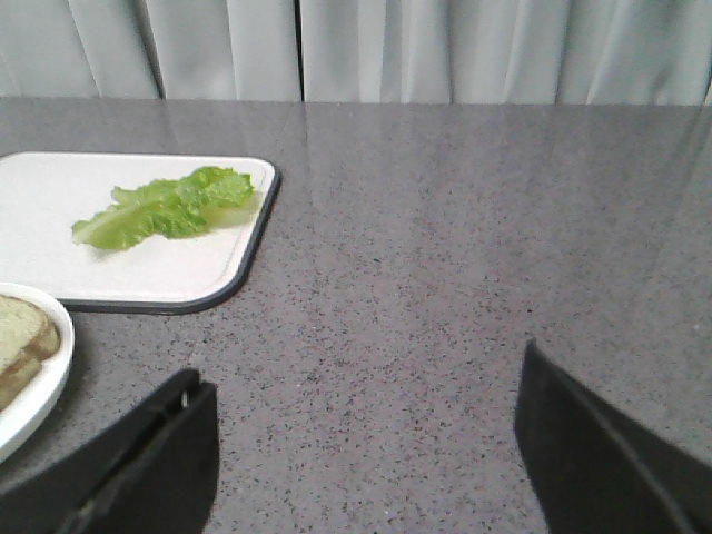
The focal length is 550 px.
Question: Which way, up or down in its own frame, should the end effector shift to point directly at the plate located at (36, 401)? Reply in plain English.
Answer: In the end effector's frame, the vertical direction toward the plate located at (36, 401) is down.

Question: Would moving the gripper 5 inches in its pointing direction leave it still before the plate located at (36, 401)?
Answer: Yes.

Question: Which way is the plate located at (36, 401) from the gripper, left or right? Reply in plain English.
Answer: Relative to the end effector, the plate located at (36, 401) falls on the left.

